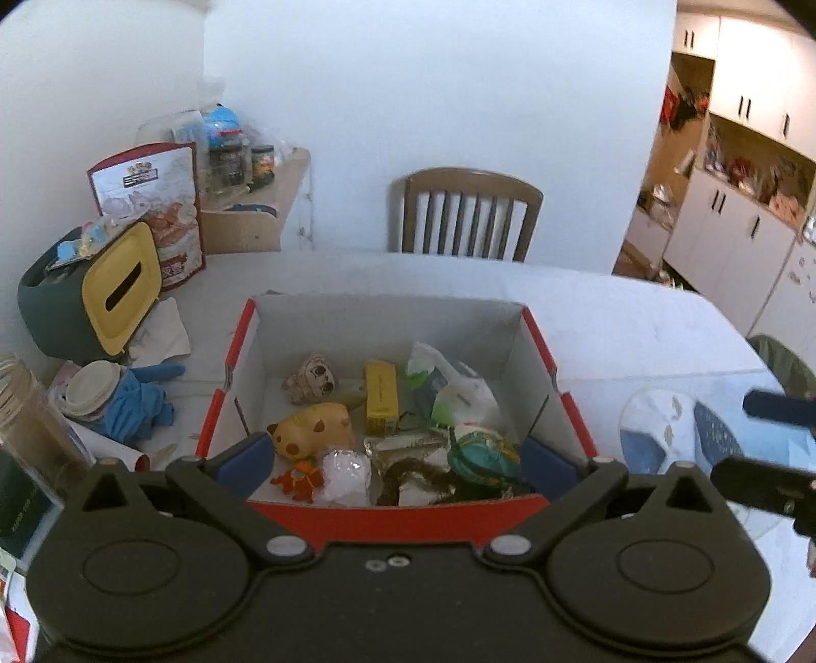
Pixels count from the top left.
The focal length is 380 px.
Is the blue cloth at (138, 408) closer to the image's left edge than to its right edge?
yes
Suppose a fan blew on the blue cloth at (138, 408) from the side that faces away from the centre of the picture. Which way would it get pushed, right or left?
right
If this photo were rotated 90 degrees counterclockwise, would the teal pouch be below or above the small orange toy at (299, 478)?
above
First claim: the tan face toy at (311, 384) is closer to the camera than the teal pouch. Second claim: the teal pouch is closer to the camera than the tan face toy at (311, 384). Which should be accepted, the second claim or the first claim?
the second claim
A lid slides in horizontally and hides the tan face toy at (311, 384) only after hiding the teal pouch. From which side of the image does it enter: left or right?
right
